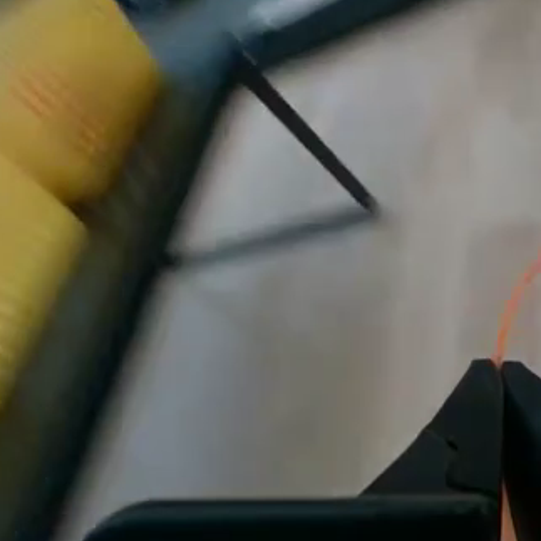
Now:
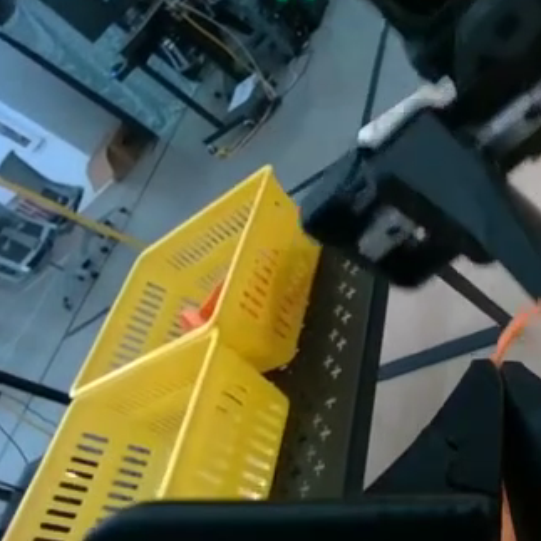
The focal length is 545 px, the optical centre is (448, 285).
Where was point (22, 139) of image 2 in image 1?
out of view
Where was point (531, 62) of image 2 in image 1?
out of view
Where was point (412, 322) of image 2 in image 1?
[277, 204]
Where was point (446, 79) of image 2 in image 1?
out of view
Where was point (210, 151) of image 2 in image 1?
hidden
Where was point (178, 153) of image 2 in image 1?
hidden
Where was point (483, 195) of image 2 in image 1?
moved
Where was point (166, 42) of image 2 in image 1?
out of view
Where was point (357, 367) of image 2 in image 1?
[156, 191]
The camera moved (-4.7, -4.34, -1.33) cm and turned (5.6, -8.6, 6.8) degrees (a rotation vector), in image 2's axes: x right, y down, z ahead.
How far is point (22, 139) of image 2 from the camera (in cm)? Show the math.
In image 1: out of view, so can't triangulate
Depth by eye ≈ 471.9 cm
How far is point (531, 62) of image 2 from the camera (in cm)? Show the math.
In image 1: out of view, so can't triangulate
Depth by eye ≈ 15.6 cm
